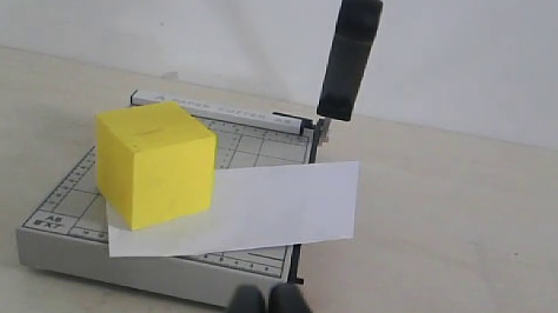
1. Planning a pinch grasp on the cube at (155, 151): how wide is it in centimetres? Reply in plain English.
Best guess: 9 centimeters.
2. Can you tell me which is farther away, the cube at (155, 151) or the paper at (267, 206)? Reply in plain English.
The paper, by depth.
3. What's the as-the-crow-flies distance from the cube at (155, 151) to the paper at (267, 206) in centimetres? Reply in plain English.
10 centimeters
